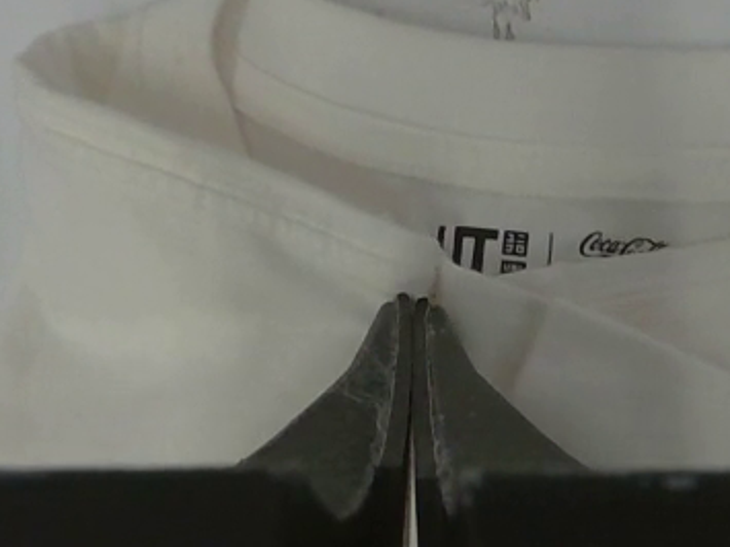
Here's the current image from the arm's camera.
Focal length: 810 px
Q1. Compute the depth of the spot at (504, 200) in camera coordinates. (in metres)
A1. 0.160

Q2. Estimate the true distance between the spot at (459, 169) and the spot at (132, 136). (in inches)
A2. 2.8

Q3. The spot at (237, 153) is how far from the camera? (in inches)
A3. 7.1

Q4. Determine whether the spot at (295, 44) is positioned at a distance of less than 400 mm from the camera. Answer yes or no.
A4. Yes.

